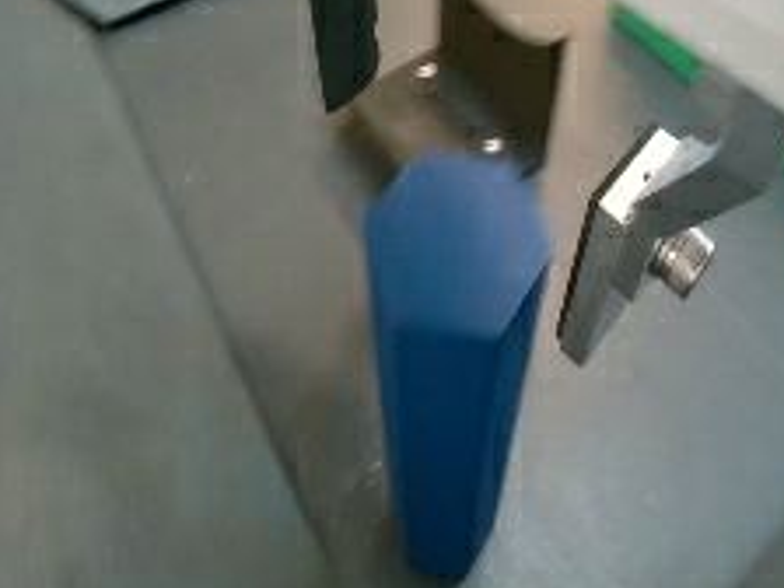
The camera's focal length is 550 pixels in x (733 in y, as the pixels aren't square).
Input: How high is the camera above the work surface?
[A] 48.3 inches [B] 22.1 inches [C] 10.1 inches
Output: C
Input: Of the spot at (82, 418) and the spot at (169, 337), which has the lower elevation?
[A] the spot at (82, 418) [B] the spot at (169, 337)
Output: B
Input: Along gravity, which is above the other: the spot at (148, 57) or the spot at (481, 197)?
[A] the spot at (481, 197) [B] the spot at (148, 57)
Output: A
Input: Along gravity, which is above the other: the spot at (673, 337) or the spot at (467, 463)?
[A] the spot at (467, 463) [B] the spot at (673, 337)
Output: A
